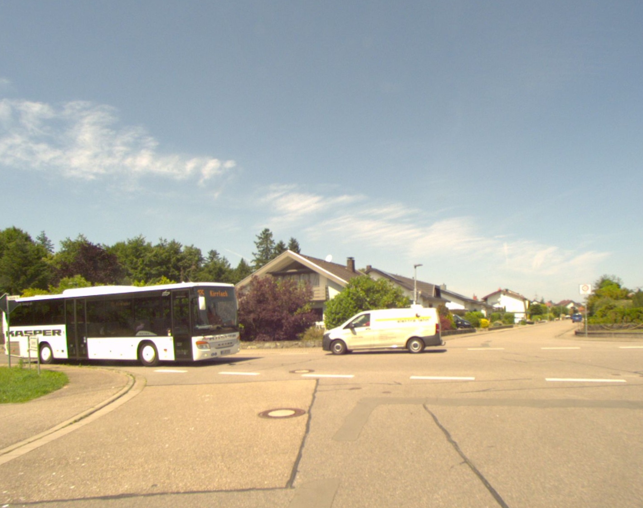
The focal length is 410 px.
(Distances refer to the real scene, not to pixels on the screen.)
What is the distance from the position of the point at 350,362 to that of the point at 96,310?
1089cm

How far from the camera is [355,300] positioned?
29.6 m

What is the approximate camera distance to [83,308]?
60.0 feet

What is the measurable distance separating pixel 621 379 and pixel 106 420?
11.0m

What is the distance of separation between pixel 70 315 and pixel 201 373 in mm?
9163

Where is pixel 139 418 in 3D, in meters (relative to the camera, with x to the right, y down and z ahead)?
(-3.32, 3.00, 7.23)

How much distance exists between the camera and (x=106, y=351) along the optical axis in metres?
16.2

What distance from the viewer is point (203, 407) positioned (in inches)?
314

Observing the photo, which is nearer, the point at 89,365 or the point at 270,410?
the point at 270,410

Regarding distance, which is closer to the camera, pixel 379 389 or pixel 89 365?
pixel 379 389

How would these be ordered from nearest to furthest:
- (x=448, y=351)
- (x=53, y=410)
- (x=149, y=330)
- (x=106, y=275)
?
(x=53, y=410) → (x=149, y=330) → (x=448, y=351) → (x=106, y=275)

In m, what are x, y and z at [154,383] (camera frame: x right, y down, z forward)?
(-4.87, 3.77, 11.72)

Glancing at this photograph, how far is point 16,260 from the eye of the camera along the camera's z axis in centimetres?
6021

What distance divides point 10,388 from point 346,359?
1065cm

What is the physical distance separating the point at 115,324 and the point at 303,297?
1108 cm

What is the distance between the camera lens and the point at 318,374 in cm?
1201

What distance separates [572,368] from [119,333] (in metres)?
16.0

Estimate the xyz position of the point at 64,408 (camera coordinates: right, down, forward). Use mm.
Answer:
(-5408, 3257, 8408)

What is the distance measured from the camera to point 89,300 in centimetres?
1691

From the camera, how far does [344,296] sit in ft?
104

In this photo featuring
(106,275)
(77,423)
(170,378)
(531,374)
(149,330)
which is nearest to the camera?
(77,423)

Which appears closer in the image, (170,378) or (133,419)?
(133,419)

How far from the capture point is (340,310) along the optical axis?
29.4 m
